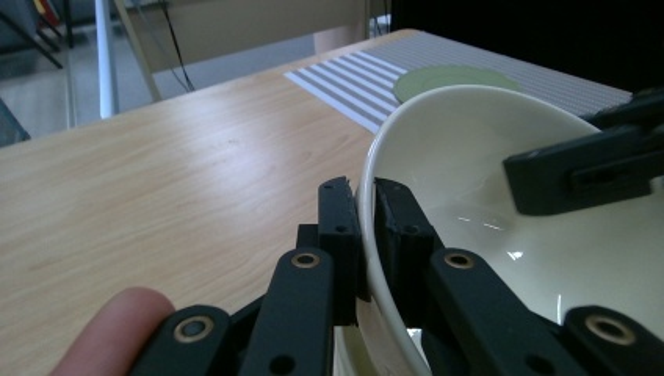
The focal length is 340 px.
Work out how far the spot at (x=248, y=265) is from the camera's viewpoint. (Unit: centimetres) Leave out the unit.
25.4

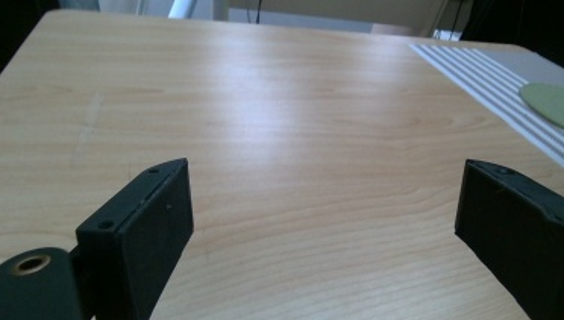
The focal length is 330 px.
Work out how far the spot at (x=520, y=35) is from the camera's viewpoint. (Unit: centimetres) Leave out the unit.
127.1

